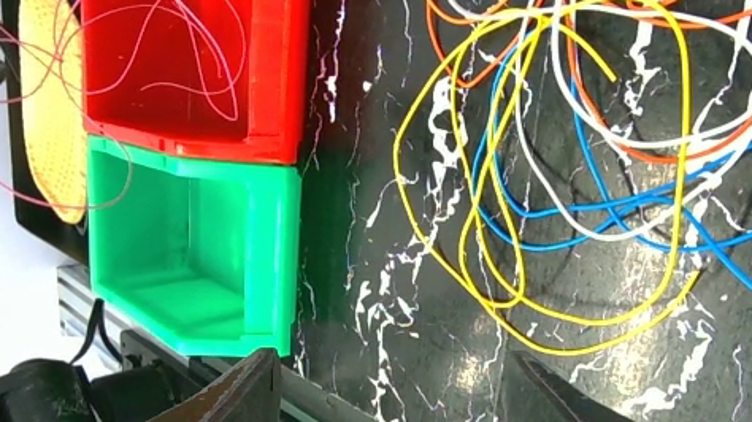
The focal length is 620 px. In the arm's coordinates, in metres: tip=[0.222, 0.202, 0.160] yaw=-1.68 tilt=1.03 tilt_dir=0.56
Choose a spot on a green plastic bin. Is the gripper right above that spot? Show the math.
Green plastic bin: pixel (192, 256)
Where the gripper would land: (653, 291)
Gap right in the picture ≈ -0.376 m
Gap up in the picture ≈ -0.010 m (measured in the arm's xy plane; from this camera angle, the point appears above the landing spot)
Picture right, in the arm's axes = (cos(yaw), sin(yaw)) = (cos(-1.68), sin(-1.68)) = (-0.109, -0.994)
Picture up, in the arm's axes = (-sin(yaw), cos(yaw)) = (0.994, -0.109)
Move = gap right * picture right + gap up * picture up = -0.376 * (-0.109, -0.994) + (-0.010) * (0.994, -0.109) = (0.031, 0.375) m
Goal = tip + move = (0.222, 0.202) + (0.031, 0.375) = (0.253, 0.577) m
Distance to move = sqrt(0.031^2 + 0.375^2) = 0.376 m
Lined up (within 0.02 m)? 0.376 >= 0.02, so no
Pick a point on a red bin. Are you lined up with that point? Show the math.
Red bin: pixel (213, 89)
Where the gripper would land: (653, 291)
Gap right in the picture ≈ -0.323 m
Gap up in the picture ≈ 0.117 m
Picture right, in the arm's axes = (cos(yaw), sin(yaw)) = (cos(-1.68), sin(-1.68)) = (-0.109, -0.994)
Picture up, in the arm's axes = (-sin(yaw), cos(yaw)) = (0.994, -0.109)
Move = gap right * picture right + gap up * picture up = -0.323 * (-0.109, -0.994) + 0.117 * (0.994, -0.109) = (0.152, 0.308) m
Goal = tip + move = (0.222, 0.202) + (0.152, 0.308) = (0.374, 0.510) m
Distance to move = sqrt(0.152^2 + 0.308^2) = 0.343 m
Lined up (within 0.02 m)? 0.343 >= 0.02, so no
